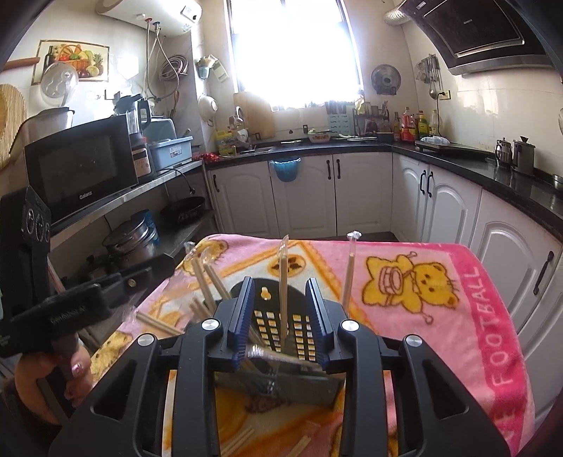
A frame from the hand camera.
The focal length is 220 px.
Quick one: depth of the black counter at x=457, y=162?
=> Approximately 60.3 centimeters
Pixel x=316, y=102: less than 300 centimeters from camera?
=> Yes
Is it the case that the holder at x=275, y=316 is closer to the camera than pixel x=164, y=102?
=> Yes
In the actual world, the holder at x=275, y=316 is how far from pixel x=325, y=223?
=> Approximately 130.4 centimeters
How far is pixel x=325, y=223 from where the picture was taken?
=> Approximately 147.9 centimeters
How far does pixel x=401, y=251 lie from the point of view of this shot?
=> Approximately 47.3 centimeters
